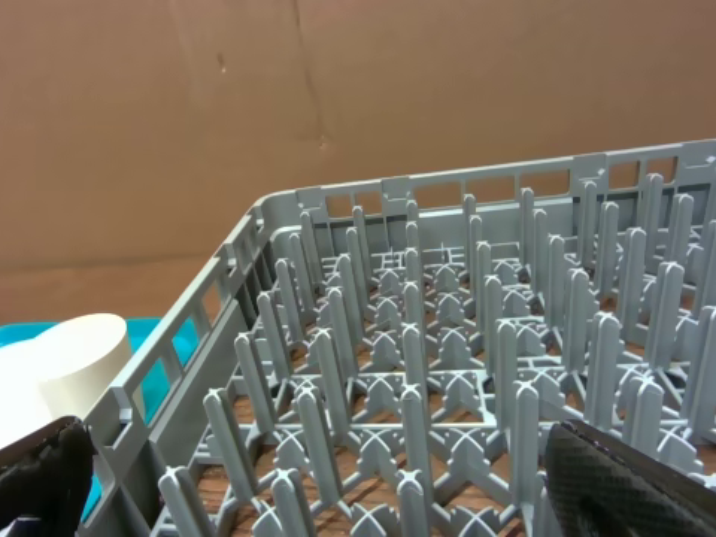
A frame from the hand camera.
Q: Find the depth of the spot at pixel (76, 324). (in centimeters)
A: Approx. 35.3 centimeters
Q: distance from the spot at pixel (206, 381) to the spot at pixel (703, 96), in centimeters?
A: Approx. 54.9 centimeters
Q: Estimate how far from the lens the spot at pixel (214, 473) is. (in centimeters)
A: Approx. 31.7 centimeters
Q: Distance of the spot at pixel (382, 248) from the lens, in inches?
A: Approx. 20.4 inches
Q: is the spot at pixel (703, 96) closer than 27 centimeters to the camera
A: No
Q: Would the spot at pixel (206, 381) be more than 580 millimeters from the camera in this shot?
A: No
